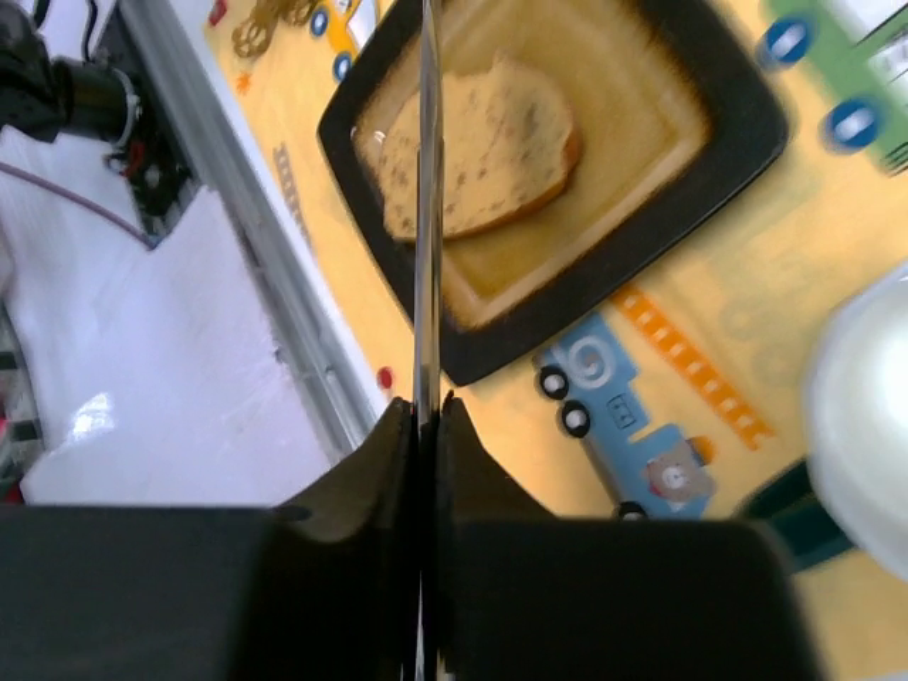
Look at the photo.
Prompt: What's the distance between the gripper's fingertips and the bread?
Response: 16 cm

